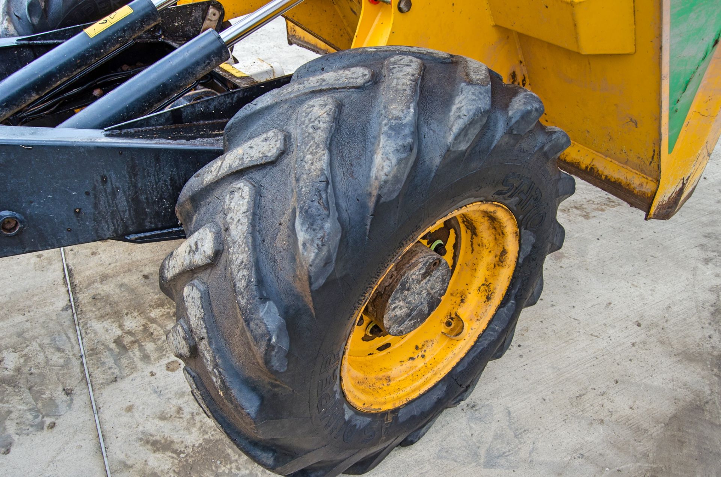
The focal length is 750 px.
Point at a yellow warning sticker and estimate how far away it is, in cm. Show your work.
Pixel: (108, 21)
Endpoints: (87, 33), (130, 8)
Apparent span = √((130 - 87)² + (33 - 8)²) = 50 px
Physical span ≈ 12.0 cm
Distance = focal length · physical span / apparent span = 750 · 12.0 / 50 = 180.0 cm
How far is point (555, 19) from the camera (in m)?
1.914
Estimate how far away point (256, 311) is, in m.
1.463
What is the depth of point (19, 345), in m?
2.429
